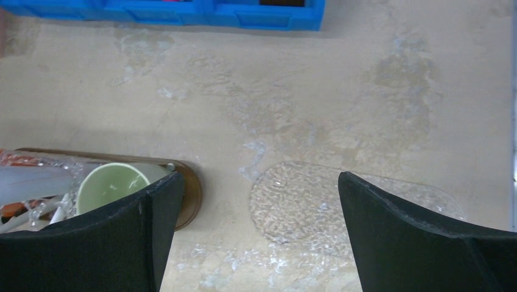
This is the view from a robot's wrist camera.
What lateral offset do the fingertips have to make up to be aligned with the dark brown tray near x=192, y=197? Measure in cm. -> left by 9.3
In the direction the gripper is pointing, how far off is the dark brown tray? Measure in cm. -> 9.1
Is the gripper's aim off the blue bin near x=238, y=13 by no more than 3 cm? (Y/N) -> N.
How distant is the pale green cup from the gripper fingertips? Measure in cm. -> 23.6
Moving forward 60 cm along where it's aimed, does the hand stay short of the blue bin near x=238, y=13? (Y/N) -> N.
